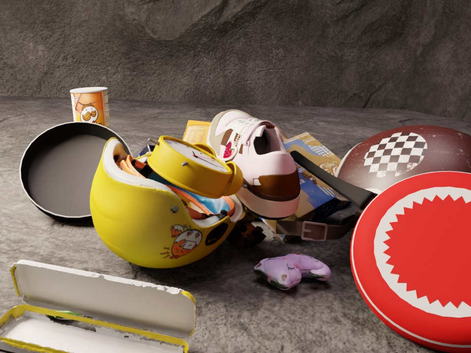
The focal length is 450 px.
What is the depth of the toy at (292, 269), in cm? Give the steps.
Endpoints: (262, 277), (326, 264)
Actual size ≈ 9.1 cm
Size in the image = √((326 - 262)² + (277 - 264)²) = 65 px
Depth = focal length × actual size / size in the image = 450 × 9.1 / 65 = 63.0 cm
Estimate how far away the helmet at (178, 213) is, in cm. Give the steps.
Endpoints: (89, 205), (242, 206)
Actual size ≈ 22.7 cm
Size in the image = √((242 - 89)² + (206 - 205)²) = 153 px
Depth = focal length × actual size / size in the image = 450 × 22.7 / 153 = 66.8 cm
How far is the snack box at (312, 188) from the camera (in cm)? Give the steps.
Endpoints: (307, 132), (307, 240)
Actual size ≈ 20.2 cm
Size in the image = 240 - 132 = 108 px
Depth = focal length × actual size / size in the image = 450 × 20.2 / 108 = 84.2 cm
